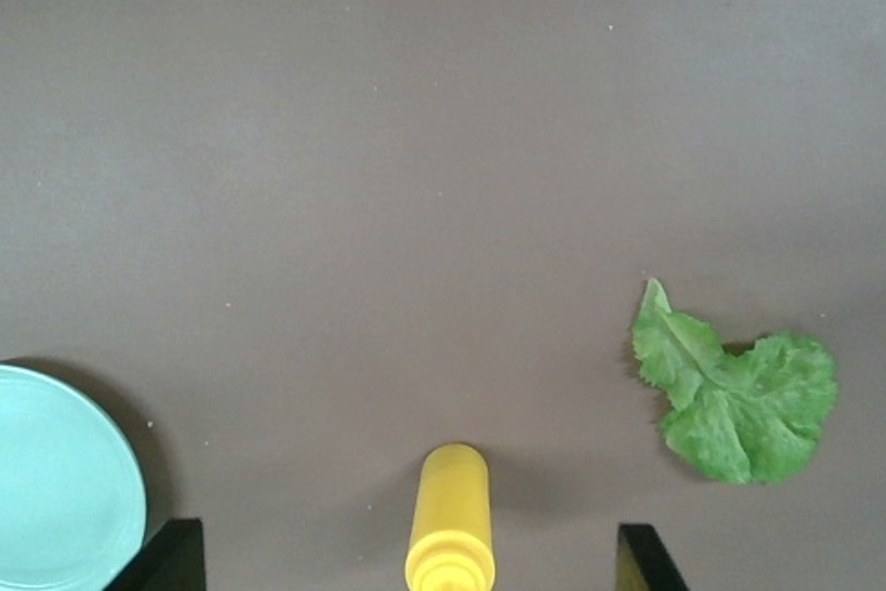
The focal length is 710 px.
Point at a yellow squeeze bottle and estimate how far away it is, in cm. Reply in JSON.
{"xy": [448, 560], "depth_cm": 36.1}
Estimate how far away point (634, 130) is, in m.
0.470
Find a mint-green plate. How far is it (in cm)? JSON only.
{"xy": [11, 502], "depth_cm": 50.7}
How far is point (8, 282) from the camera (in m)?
0.489
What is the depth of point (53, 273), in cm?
48.8
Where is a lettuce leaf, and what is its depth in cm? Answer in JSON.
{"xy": [746, 415], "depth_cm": 48.8}
